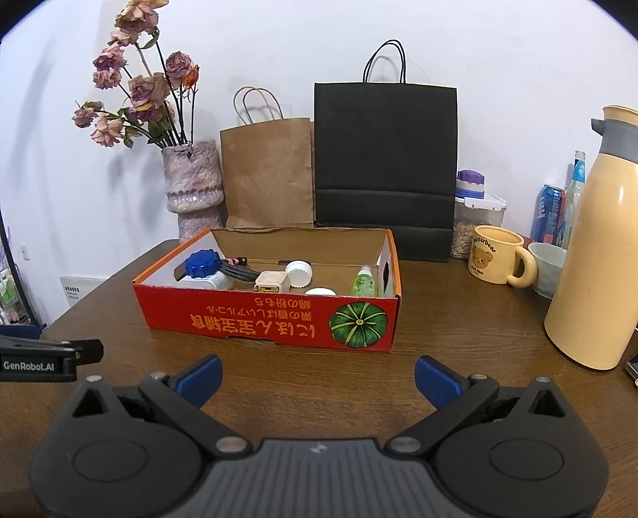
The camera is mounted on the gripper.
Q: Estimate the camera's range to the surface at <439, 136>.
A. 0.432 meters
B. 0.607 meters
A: A
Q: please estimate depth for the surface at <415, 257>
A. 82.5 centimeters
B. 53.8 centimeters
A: B
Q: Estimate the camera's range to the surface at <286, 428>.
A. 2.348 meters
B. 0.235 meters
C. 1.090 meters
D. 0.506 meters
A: B
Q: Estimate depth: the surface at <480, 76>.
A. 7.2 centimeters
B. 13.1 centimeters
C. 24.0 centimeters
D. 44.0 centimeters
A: D
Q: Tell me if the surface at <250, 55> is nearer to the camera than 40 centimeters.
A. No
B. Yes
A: A
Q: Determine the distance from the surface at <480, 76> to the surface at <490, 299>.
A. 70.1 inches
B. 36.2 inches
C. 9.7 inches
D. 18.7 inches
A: D
